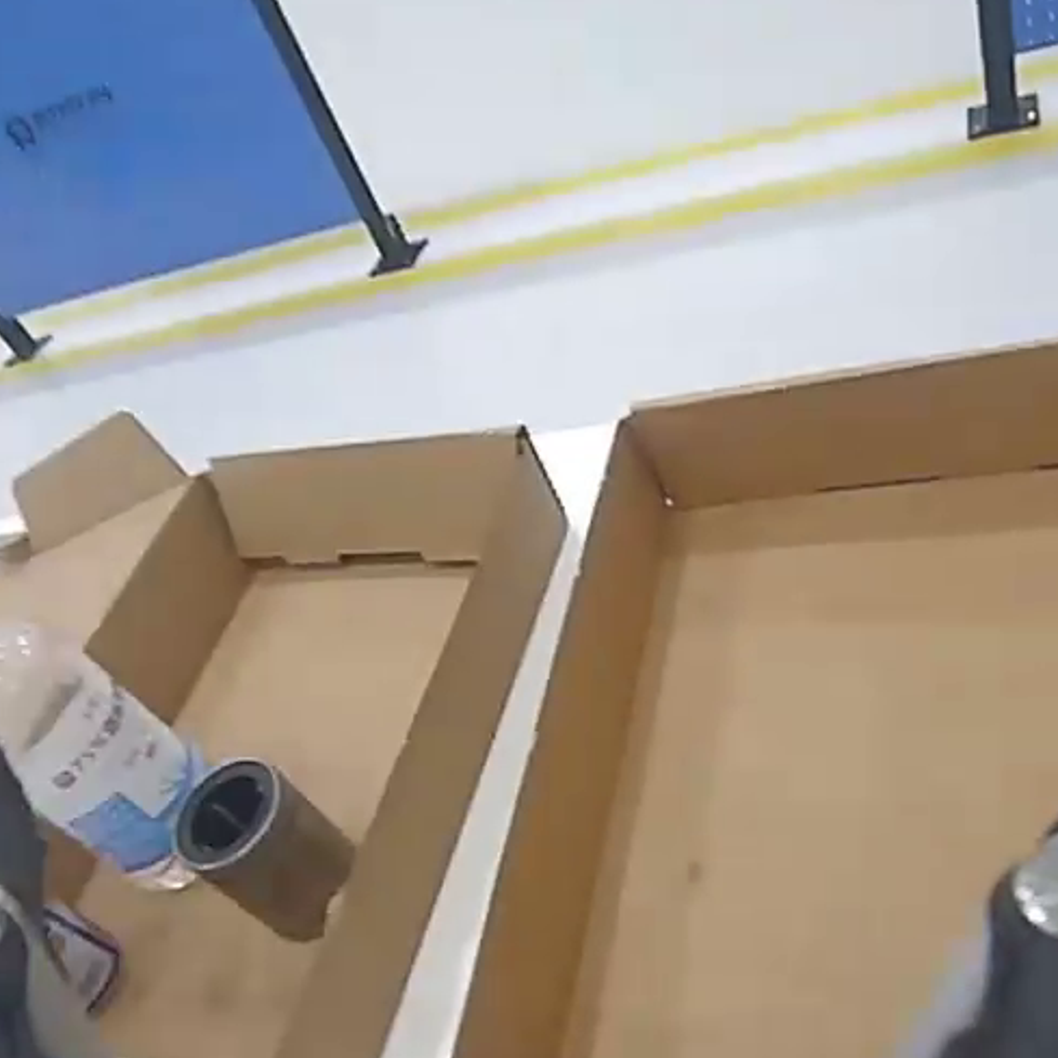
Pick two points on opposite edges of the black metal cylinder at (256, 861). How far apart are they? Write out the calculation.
Real size: about 4.9 cm
Edges: (229, 899), (305, 796)
Size in pixels = sqrt((305 - 229)^2 + (899 - 796)^2) = 128 px
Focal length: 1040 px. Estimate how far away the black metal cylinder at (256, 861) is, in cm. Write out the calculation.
Depth = focal length * real size / size in pixels = 1040 * 4.9 / 128 = 39.8 cm
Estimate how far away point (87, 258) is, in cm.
310.5
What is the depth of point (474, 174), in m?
2.567
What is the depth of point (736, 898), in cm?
38.1
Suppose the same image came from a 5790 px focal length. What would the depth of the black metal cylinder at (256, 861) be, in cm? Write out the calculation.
Depth = focal length * real size / size in pixels = 5790 * 4.9 / 128 = 221.6 cm
